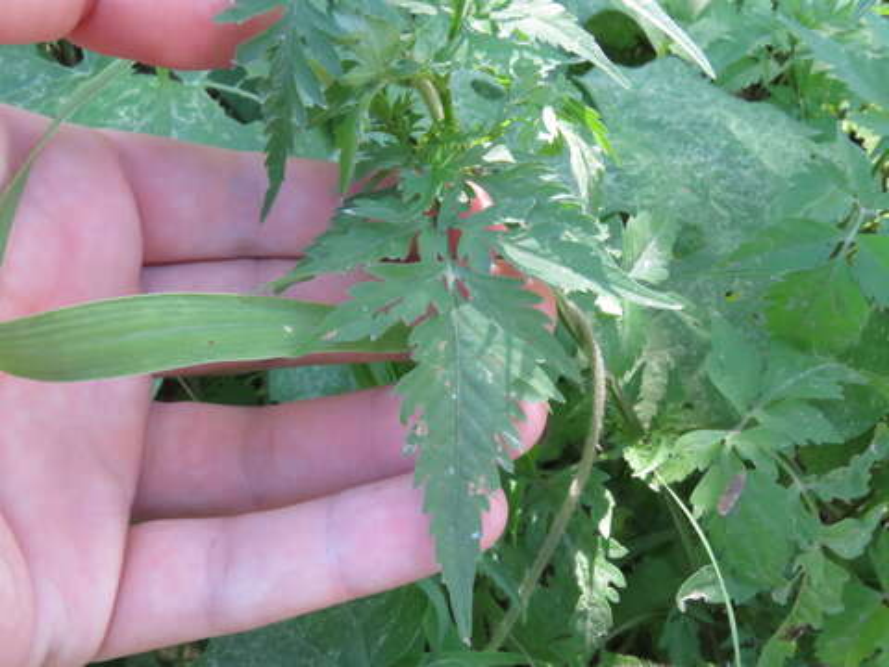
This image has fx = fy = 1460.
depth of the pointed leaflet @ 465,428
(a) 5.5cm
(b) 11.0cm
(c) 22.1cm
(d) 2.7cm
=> c
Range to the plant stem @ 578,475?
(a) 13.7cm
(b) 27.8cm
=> b
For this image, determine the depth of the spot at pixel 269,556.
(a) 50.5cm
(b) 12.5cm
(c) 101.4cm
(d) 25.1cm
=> d
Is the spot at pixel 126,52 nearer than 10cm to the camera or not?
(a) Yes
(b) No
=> b
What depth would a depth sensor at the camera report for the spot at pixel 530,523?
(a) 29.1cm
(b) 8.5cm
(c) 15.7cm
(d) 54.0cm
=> a
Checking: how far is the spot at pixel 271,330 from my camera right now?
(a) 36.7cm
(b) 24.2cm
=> b
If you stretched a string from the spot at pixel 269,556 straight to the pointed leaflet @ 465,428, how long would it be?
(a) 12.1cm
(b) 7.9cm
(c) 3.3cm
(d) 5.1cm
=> d
